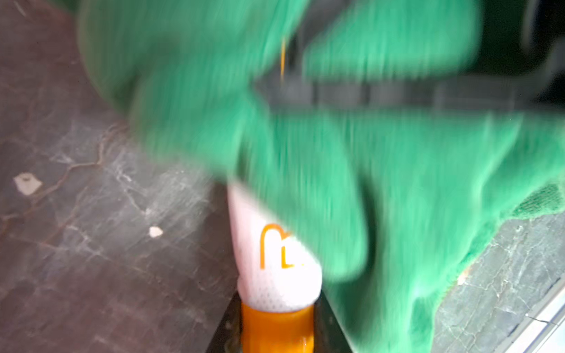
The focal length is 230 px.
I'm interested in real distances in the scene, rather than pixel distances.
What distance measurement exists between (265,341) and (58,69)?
11.3 cm

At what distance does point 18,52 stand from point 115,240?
6.7cm

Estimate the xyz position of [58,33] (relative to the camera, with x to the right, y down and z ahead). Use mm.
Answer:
(-76, -45, 76)

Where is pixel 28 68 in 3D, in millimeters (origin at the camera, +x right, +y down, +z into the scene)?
(-85, -34, 75)

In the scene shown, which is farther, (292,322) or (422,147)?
(292,322)

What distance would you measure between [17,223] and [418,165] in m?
0.129

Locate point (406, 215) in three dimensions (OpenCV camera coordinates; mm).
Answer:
(36, 10, 68)

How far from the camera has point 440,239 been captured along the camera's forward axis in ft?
0.236

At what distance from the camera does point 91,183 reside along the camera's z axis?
8.3 cm

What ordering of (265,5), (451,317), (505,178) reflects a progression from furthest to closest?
(451,317)
(505,178)
(265,5)

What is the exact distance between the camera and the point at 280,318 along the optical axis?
81mm

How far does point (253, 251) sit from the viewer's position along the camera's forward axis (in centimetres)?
8.0

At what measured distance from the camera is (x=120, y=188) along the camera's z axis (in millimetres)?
85

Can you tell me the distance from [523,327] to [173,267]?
0.210 metres

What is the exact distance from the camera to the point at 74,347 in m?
0.086

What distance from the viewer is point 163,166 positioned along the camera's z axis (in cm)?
8.8

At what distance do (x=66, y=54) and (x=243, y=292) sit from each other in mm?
99

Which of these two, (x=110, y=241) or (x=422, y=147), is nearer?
(x=422, y=147)

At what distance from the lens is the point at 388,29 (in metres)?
0.049

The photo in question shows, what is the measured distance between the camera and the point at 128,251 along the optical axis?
8.8 centimetres

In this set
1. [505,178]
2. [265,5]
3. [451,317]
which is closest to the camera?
[265,5]

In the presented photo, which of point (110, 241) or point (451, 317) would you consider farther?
point (451, 317)
